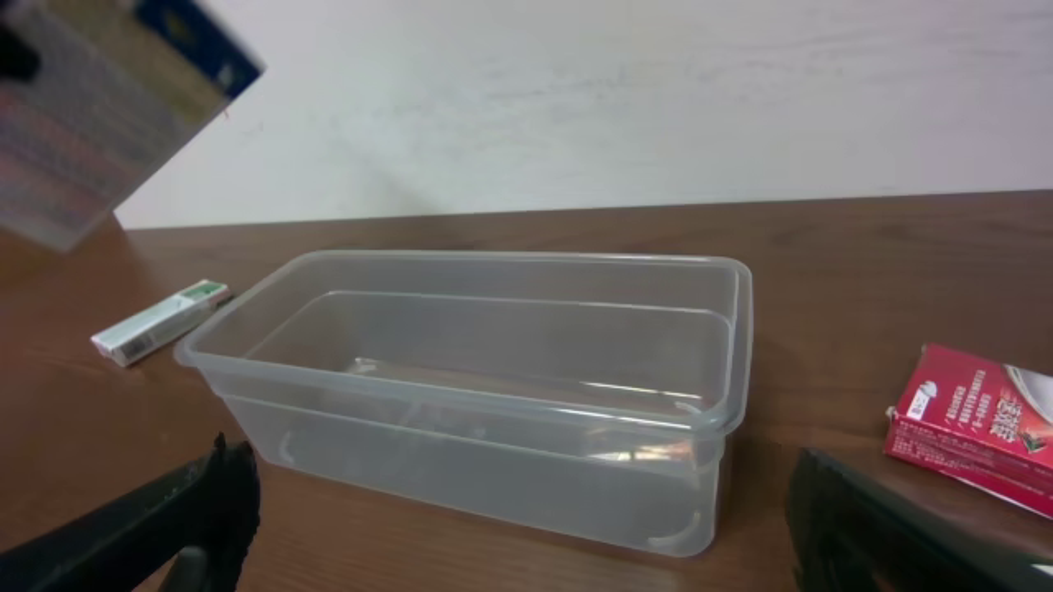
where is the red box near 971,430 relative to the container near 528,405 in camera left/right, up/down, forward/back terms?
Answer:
Right: 20.6 cm, then down: 1.8 cm, then forward: 2.8 cm.
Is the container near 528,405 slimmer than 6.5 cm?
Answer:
No.
